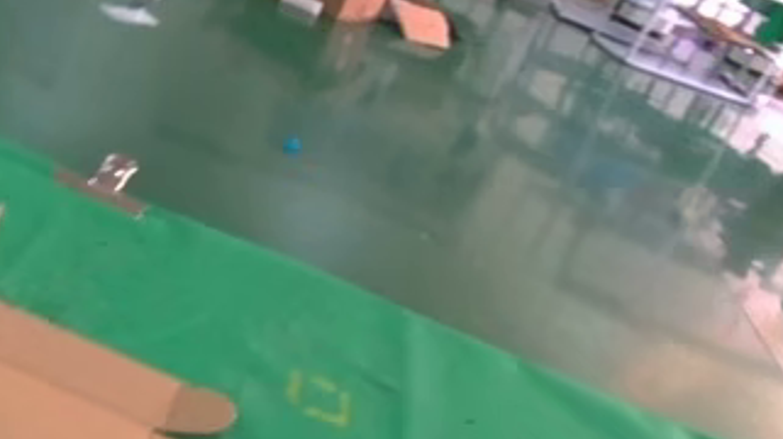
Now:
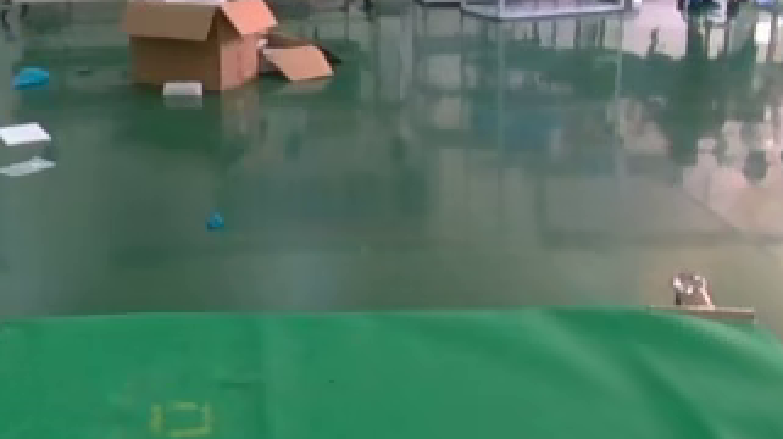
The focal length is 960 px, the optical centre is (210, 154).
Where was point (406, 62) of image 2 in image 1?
[512, 62]
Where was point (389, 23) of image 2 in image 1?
[514, 18]
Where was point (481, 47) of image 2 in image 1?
[590, 80]
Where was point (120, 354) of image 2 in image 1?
[265, 296]
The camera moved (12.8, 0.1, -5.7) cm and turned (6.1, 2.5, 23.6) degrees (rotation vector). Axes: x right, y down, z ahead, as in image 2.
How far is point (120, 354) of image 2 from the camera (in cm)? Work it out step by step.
Same point in image 1: (265, 296)
Lens distortion: small
Without the rotation = (265, 296) rotated by (-6.1, -2.5, -23.6) degrees = (299, 373)
Disparity in x = 299 - 120 = 179 px
Pixels from centre = 299 - 210 = 89 px
Depth = (focal length * move right - pixels from centre * move ahead) / disparity = (960 * 12.8 - 89 * (-5.7)) / 179 = (12288 - (-507.3)) / 179 = 12795.3 / 179 = 71.5 cm
